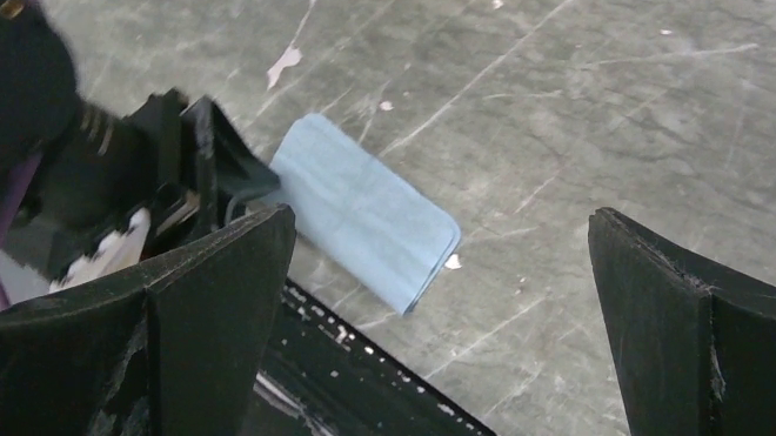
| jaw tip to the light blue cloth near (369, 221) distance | 18.7 cm |
